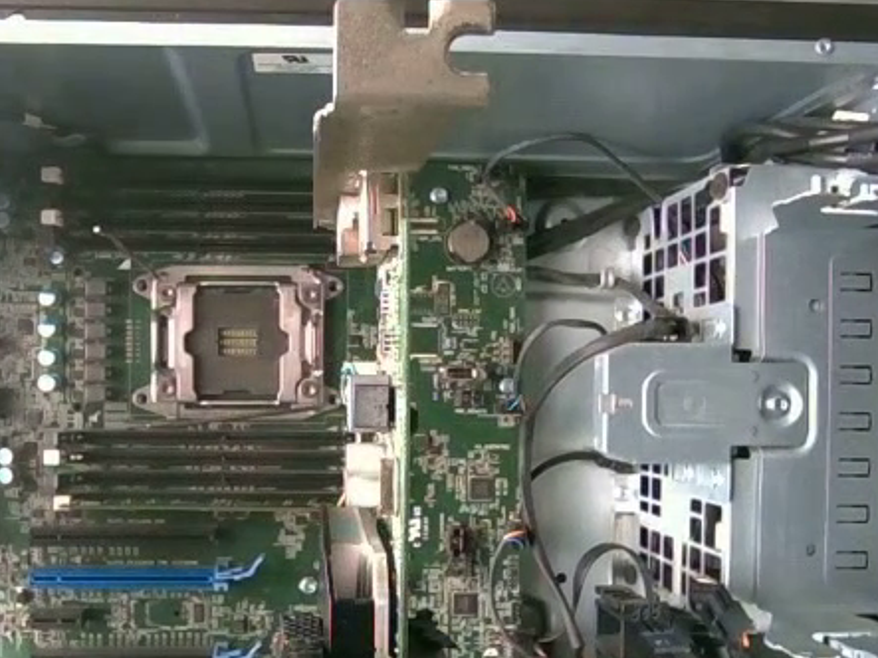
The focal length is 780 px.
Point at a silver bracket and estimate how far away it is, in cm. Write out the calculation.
Position in the image: (670, 403)
Edge pixels: (595, 403), (809, 403)
Span in pixels = 809 - 595 = 214 px
True span ≈ 8.7 cm
Depth = focal length × true span / span in pixels = 780 × 8.7 / 214 = 31.7 cm
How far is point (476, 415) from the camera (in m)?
0.39
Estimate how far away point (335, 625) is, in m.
0.13
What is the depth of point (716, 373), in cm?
31.2
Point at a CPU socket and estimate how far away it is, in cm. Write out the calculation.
Position in the image: (238, 329)
Edge pixels: (153, 342), (322, 342)
Span in pixels = 322 - 153 = 169 px
True span ≈ 8.2 cm
Depth = focal length × true span / span in pixels = 780 × 8.2 / 169 = 37.8 cm
